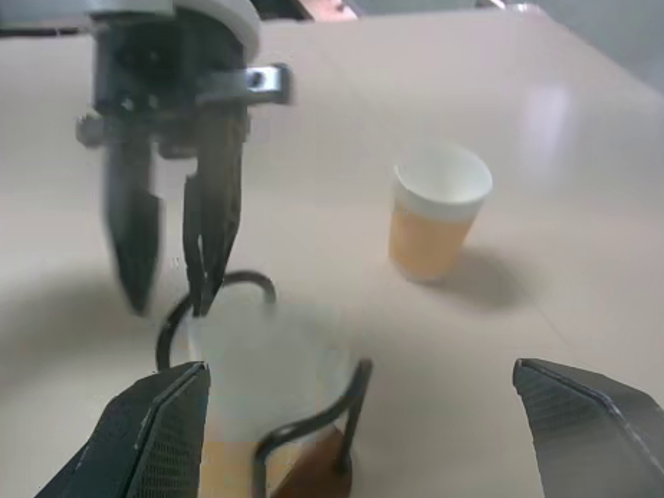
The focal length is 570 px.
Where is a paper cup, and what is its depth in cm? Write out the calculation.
Location: (441, 190)
Opposite edges: (400, 269), (459, 146)
Span in pixels = sqrt((459 - 400)^2 + (269 - 146)^2) = 136 px
Actual span: about 9.9 cm
Depth = focal length * actual span / span in pixels = 570 * 9.9 / 136 = 41.5 cm
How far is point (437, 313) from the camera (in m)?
0.415
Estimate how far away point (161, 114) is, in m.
0.206
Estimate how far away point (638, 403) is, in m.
0.076
